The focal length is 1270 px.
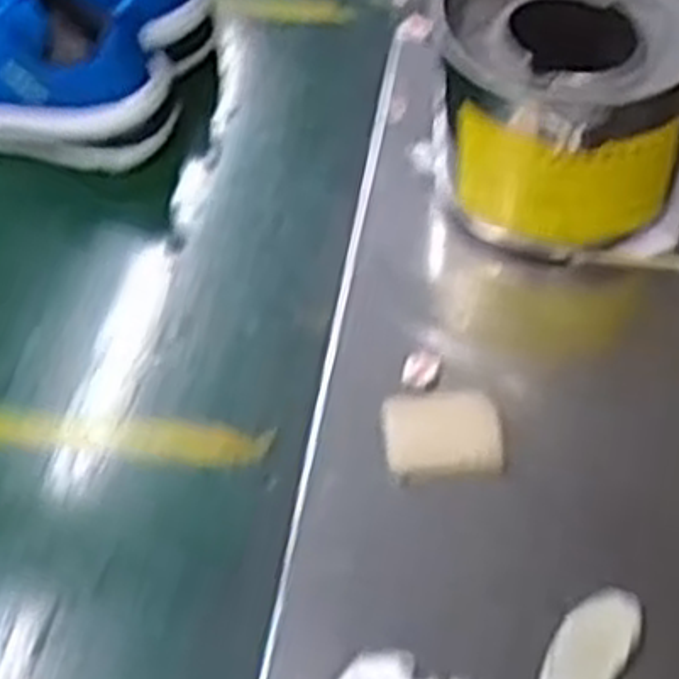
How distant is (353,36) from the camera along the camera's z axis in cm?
83.4

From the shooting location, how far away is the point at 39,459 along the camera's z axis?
0.638 metres

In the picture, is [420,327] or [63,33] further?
[63,33]

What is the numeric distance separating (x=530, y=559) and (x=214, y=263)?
256mm

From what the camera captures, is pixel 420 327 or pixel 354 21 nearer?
pixel 420 327

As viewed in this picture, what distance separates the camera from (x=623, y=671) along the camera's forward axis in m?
0.544

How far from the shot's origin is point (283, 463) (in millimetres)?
644

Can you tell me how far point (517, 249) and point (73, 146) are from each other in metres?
0.270

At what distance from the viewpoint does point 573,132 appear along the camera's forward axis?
581mm

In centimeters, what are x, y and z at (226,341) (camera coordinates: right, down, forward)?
(-5.9, 0.0, 68.3)

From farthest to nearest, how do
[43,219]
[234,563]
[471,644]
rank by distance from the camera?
[43,219], [234,563], [471,644]

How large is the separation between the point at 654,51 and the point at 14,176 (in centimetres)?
40.7

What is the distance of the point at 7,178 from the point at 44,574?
0.298m

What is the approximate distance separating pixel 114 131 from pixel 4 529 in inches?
9.66

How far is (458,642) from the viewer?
0.551 metres

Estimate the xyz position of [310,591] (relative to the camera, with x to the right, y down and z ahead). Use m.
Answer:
(-0.011, 0.106, 0.563)

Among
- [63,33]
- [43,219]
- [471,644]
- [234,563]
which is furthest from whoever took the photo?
[43,219]

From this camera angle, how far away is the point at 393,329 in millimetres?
654

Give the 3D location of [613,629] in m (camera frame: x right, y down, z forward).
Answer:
(0.116, 0.122, 0.548)

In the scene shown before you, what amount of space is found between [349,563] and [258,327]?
6.46 inches

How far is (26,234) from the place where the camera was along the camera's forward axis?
2.673ft

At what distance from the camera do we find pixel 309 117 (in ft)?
2.582

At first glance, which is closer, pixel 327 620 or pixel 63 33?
pixel 327 620
